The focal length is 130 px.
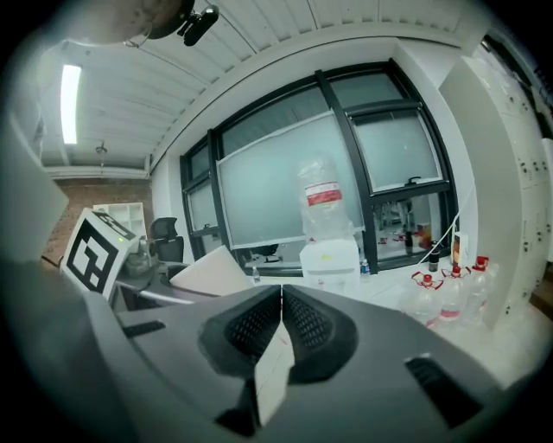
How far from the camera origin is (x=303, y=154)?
121.6cm

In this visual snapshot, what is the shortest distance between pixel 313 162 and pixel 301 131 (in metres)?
0.855

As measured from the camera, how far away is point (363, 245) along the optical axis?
112.3cm

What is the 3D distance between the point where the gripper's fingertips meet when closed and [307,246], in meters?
0.649

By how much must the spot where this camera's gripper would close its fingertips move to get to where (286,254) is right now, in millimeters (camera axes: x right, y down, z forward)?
(87, 362, 1467)

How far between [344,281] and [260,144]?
60.69 inches

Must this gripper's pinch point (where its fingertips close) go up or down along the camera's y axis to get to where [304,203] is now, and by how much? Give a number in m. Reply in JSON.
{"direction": "up", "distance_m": 0.143}

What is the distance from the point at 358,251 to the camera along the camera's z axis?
549 mm

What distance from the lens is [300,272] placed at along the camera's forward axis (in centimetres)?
132.2

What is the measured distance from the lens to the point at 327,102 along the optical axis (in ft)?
3.556

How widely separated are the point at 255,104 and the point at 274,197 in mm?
1274

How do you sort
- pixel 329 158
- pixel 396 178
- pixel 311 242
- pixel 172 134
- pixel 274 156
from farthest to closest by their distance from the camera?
pixel 172 134 > pixel 274 156 > pixel 396 178 > pixel 311 242 > pixel 329 158

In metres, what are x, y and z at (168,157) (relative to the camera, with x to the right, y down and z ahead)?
(-2.027, -1.143, 1.806)

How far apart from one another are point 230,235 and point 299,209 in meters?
1.014

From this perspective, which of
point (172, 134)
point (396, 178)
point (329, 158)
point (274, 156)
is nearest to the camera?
point (329, 158)

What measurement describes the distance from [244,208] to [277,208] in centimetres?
44.5

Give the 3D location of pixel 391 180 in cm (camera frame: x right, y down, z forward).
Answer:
(97.5, -35.4, 90.8)

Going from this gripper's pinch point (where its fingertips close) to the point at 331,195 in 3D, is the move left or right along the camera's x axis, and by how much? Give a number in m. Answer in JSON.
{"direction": "right", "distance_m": 0.260}

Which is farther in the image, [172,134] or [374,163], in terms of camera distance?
[172,134]

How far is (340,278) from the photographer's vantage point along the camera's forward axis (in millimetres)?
615

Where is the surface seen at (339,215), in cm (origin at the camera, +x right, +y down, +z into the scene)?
(30.1, -2.6, 63.2)

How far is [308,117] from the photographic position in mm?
1211

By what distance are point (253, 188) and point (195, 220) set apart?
4.356 feet

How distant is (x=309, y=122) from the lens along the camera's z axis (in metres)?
1.140

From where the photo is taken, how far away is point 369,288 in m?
0.849

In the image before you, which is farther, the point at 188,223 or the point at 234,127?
the point at 188,223

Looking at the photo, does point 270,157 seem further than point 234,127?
No
